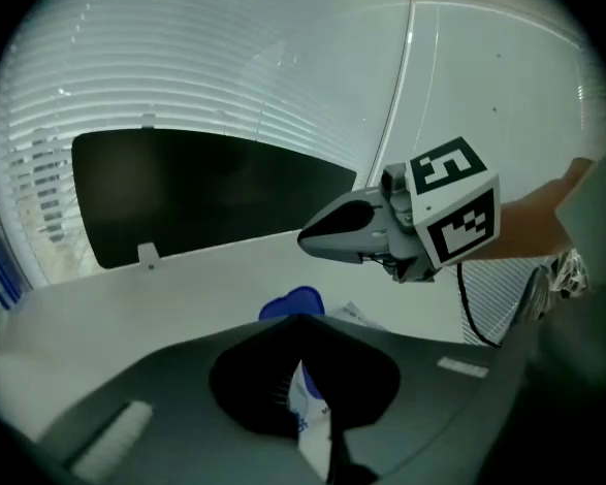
Looking at this photo, what's the depth of pixel column 267, row 150? No need to be exact. -> 12 inches
Looking at this photo, what's the depth of pixel column 309, row 228? No need to be exact. -> 7 inches
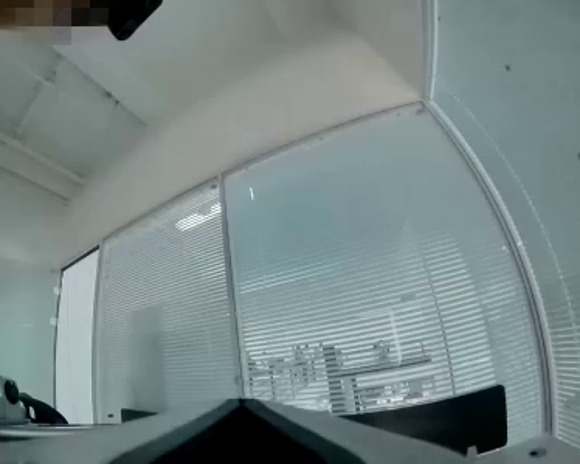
Looking at this photo, what's the depth of pixel column 140, row 331? No need to be exact. -> 43 inches
Looking at this photo, what's the depth of pixel column 65, row 188? No need to be exact. -> 82 inches
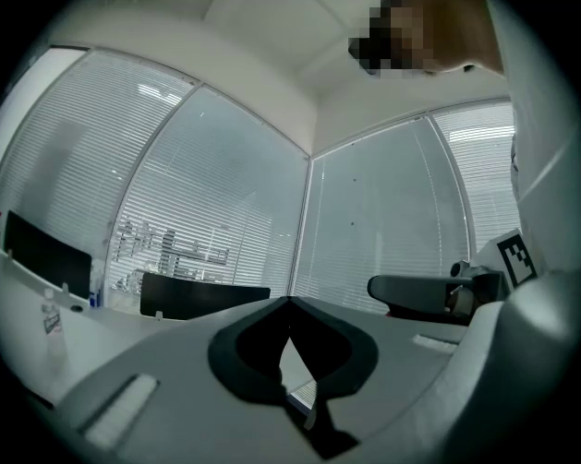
Looking at this photo, what's the depth of pixel column 279, row 221? No need to be exact. -> 41 inches
Looking at this photo, what's the depth of pixel column 344, row 178? No need to be exact. -> 39 inches
